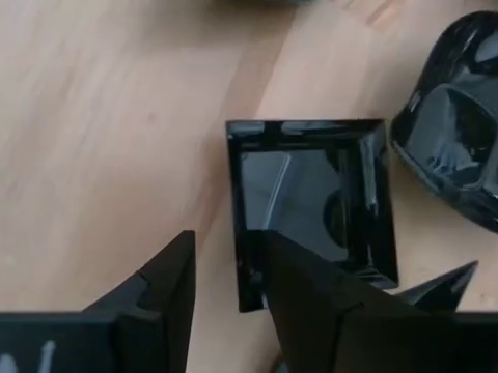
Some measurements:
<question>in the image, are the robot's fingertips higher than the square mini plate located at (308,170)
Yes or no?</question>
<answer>no</answer>
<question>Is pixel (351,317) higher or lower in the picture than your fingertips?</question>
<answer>lower</answer>
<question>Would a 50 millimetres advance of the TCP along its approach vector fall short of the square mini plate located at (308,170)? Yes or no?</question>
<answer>no</answer>
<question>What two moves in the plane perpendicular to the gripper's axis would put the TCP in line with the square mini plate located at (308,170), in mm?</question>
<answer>30 millimetres right; 20 millimetres up</answer>
